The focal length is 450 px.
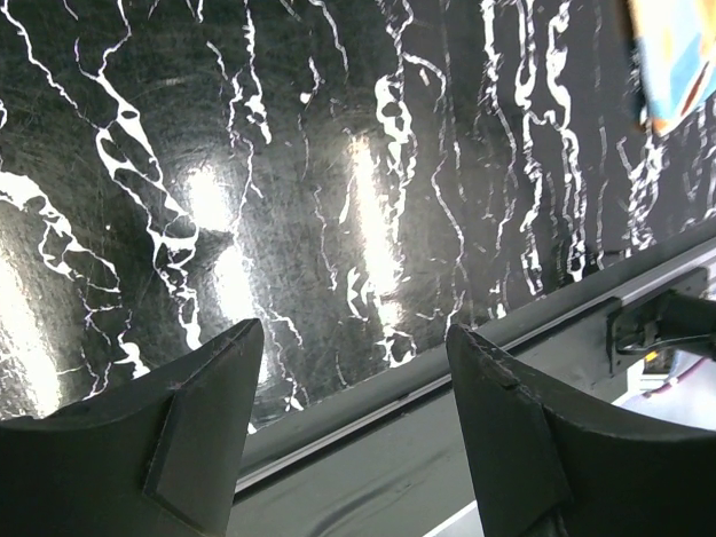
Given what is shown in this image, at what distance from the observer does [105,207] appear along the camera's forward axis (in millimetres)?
225

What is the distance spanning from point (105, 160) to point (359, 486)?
0.910 feet

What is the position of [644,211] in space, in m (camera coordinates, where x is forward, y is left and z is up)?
(0.467, -0.303, 0.061)

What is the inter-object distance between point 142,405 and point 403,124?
26.8 cm

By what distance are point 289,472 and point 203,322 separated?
12.6 cm

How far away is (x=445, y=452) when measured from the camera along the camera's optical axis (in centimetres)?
37.5

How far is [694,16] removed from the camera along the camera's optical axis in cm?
43.8

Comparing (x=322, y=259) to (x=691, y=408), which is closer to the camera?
(x=322, y=259)

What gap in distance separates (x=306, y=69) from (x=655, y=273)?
18.28 inches

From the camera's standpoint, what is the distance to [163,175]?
236 millimetres

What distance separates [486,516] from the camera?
4.02 inches

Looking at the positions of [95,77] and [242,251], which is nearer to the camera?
[95,77]

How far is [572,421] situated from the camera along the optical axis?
2.60 inches

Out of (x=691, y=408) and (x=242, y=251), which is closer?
(x=242, y=251)

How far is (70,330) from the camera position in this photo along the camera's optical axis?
0.743 feet

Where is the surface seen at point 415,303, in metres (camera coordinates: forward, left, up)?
(0.335, -0.043, -0.027)

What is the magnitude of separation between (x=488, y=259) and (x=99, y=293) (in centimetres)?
27.7

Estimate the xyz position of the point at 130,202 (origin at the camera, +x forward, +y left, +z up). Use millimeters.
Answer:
(230, 118, 34)

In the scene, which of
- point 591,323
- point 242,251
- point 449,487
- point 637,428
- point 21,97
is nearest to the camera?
point 637,428

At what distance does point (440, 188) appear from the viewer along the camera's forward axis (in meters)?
0.328

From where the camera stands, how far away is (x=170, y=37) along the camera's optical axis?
8.91 inches

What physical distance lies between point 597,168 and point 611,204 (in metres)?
0.045

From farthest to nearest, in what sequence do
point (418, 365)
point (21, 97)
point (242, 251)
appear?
point (418, 365)
point (242, 251)
point (21, 97)
